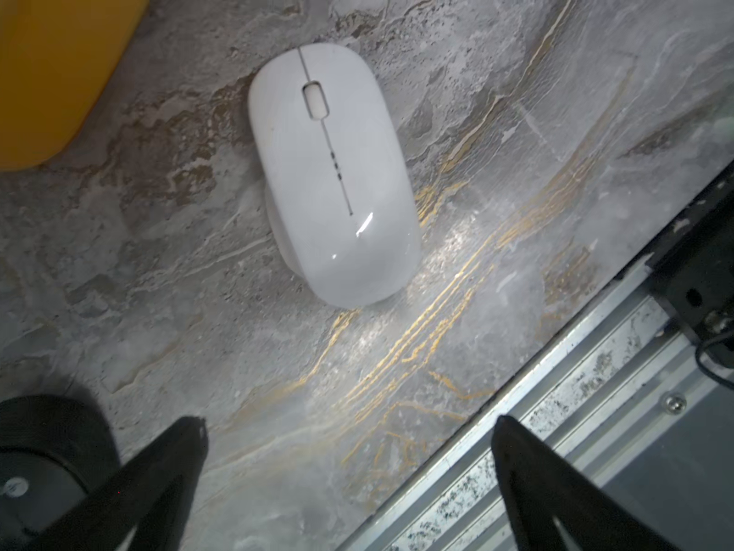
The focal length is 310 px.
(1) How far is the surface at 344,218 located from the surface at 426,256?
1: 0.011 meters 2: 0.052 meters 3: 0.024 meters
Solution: 2
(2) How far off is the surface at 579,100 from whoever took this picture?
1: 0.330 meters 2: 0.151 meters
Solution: 2
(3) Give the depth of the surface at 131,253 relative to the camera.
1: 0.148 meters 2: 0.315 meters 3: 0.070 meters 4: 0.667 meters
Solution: 1
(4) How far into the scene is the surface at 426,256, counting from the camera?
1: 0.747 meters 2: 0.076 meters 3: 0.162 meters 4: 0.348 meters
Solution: 3
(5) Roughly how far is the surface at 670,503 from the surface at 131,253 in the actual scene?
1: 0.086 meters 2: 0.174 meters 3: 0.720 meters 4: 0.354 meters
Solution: 4
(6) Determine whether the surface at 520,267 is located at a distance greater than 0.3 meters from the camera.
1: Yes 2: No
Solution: 2
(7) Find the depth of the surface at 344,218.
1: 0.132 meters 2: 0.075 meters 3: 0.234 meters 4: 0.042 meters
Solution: 1
